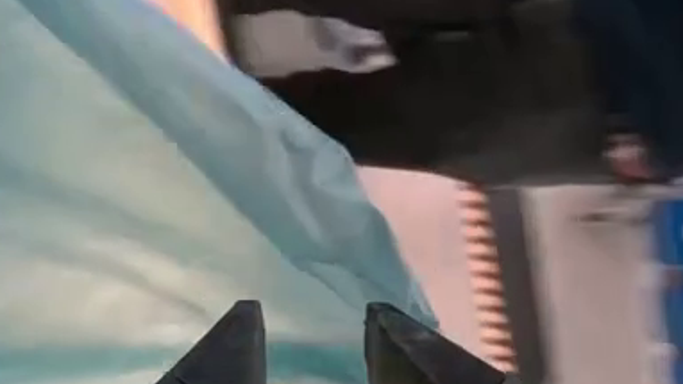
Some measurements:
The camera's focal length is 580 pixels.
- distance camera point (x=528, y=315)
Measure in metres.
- Around 2.395 metres
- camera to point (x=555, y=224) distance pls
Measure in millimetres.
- Around 2687 millimetres
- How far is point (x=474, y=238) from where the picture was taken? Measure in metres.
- Around 2.190 metres
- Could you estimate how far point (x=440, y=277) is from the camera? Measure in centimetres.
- Around 201.9 centimetres
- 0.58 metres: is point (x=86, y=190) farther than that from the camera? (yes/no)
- No
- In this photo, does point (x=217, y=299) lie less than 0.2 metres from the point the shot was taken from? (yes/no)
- No
